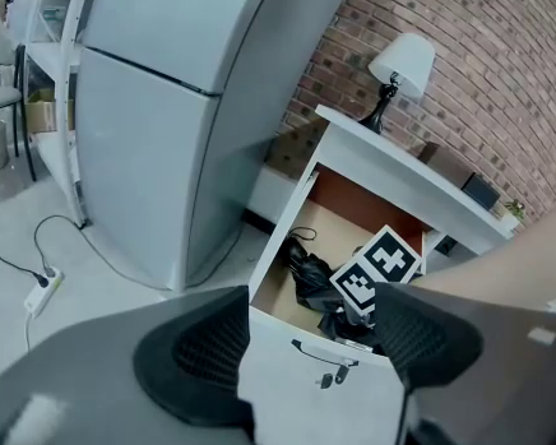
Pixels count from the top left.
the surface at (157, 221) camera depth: 488 millimeters
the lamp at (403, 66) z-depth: 377 millimeters
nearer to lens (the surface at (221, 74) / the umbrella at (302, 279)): The surface at (221, 74)
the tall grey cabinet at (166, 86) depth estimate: 280 millimeters
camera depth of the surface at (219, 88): 284 millimeters
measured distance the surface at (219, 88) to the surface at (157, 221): 369 millimeters
